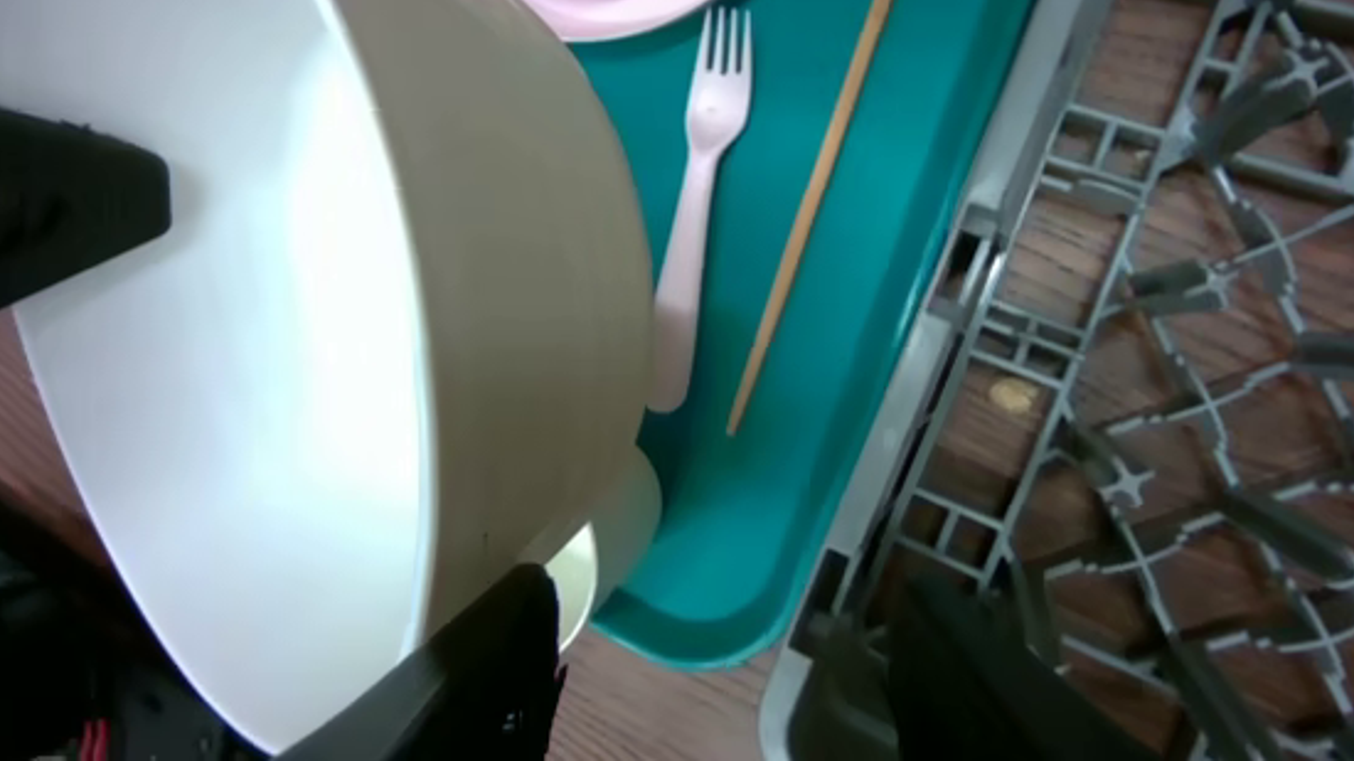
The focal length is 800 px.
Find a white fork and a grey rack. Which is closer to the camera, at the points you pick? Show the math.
White fork: at (722, 70), depth ≈ 31.5 cm
Grey rack: at (1347, 87), depth ≈ 23.4 cm
Comparison: 23.4 < 31.5
Closer to the camera: grey rack
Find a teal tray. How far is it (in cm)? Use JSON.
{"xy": [702, 609], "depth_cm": 31.8}
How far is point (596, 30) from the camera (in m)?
0.325
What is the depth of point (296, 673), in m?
0.123
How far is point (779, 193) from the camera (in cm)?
31.3
